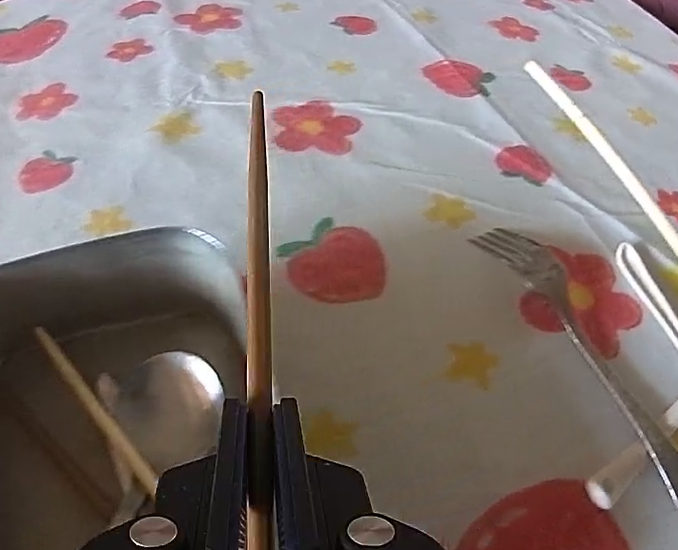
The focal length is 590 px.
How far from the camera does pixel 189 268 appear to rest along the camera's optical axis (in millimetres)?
225

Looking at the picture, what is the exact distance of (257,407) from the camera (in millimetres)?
118

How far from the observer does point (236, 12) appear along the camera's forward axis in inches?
17.51

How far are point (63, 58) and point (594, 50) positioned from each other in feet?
1.460

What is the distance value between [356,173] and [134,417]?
179 mm

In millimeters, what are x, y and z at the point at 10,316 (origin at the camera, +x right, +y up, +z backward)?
(-134, -18, -214)

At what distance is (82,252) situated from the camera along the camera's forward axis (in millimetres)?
211

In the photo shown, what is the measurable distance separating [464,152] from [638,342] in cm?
15.2

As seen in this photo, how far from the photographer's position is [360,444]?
225 millimetres

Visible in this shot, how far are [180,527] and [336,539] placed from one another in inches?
0.93

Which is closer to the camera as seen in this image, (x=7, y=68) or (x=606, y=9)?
(x=7, y=68)

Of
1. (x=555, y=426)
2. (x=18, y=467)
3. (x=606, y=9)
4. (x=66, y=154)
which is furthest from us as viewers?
(x=606, y=9)

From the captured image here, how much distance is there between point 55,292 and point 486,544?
197 millimetres

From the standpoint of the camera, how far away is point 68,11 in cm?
44.5

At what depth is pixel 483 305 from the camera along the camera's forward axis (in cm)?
27.4

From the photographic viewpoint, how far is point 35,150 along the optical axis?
0.321m

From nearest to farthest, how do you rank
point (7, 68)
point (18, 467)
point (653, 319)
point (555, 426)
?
point (18, 467)
point (555, 426)
point (653, 319)
point (7, 68)

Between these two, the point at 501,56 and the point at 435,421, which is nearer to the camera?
the point at 435,421

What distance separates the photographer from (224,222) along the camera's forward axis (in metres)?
0.293

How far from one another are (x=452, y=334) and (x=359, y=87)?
0.647 feet

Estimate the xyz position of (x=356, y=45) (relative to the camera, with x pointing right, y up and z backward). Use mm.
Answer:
(16, 172, -418)

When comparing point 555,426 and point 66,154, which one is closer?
point 555,426

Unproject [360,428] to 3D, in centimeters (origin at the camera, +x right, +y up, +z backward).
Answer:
(1.0, -6.1, -23.0)
